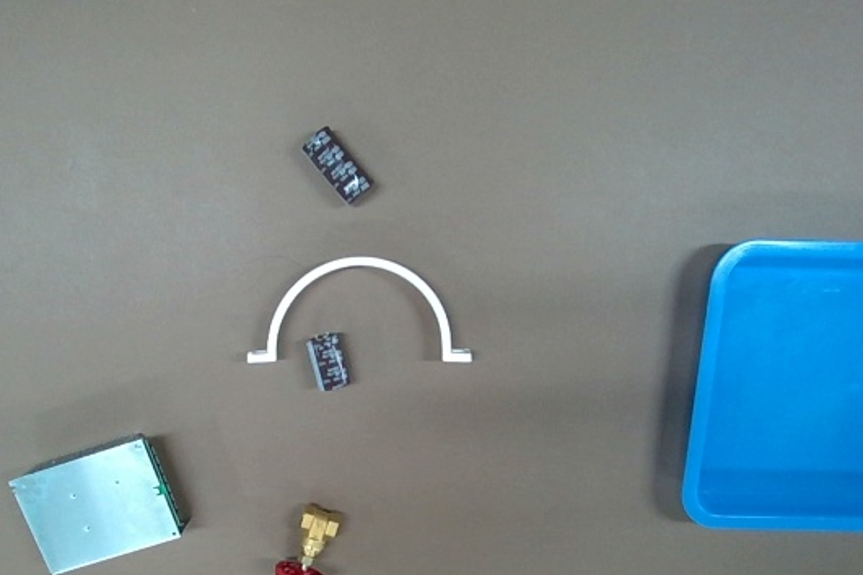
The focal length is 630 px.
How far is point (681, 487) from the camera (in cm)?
60.6
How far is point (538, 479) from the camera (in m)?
0.604
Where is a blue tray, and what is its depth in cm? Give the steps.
Location: (774, 460)
Opposite edges: (772, 241), (772, 528)
Size in the image = 528 - 241 = 287 px
True size ≈ 26.3 cm
Distance = focal length · true size / size in the image = 630 · 26.3 / 287 = 57.7 cm
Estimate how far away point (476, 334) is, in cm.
57.6
